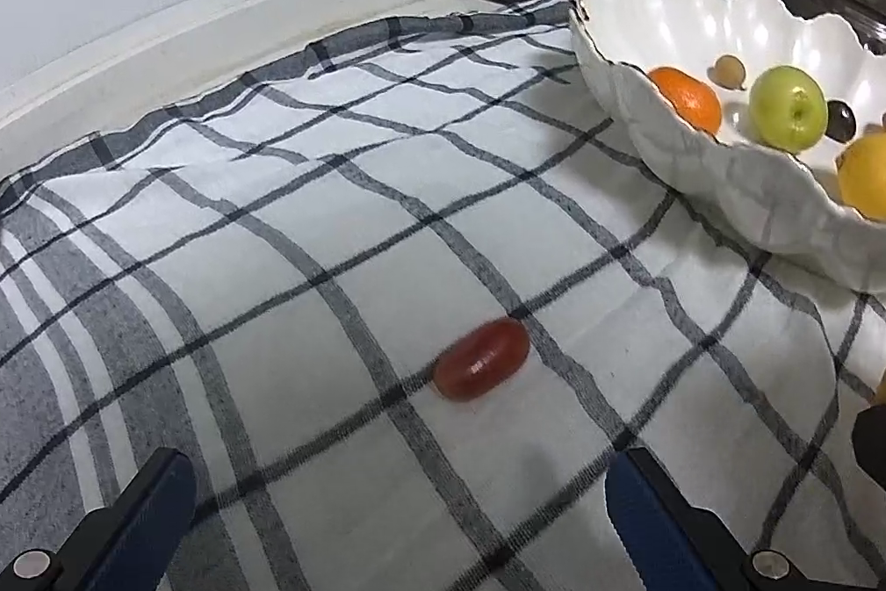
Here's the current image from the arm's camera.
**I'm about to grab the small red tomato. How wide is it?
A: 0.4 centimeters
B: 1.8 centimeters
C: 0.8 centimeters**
B

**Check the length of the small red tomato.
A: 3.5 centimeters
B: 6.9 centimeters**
A

